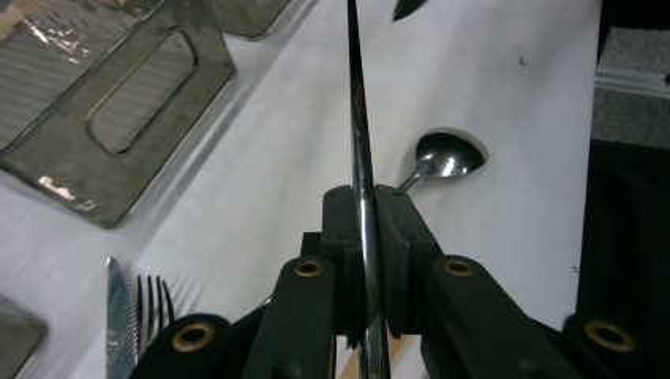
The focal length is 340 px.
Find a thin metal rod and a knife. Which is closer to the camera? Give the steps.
Thin metal rod: at (373, 351), depth ≈ 7.9 cm
Knife: at (122, 321), depth ≈ 17.0 cm
Depths: 7.9 < 17.0
Answer: thin metal rod
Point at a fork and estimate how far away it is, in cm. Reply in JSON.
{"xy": [158, 311], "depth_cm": 17.7}
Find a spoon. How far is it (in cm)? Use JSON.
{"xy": [452, 153], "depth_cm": 19.4}
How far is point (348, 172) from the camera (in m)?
0.209
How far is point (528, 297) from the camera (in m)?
0.162
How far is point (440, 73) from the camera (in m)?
0.243
